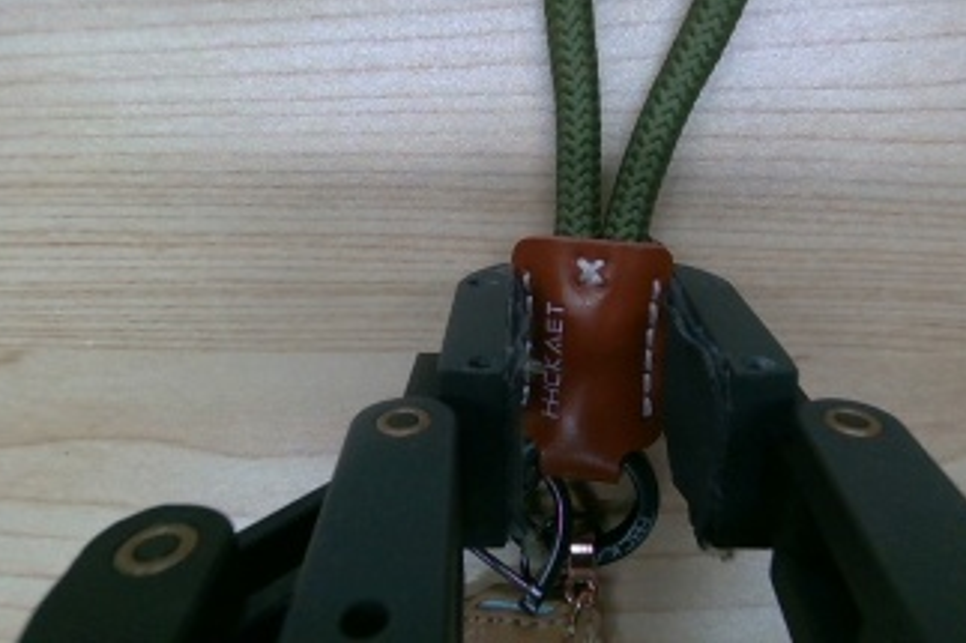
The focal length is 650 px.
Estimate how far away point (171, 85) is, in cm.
10.6
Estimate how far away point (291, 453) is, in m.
0.12
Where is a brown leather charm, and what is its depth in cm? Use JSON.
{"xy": [596, 279], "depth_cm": 8.1}
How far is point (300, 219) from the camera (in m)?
0.11
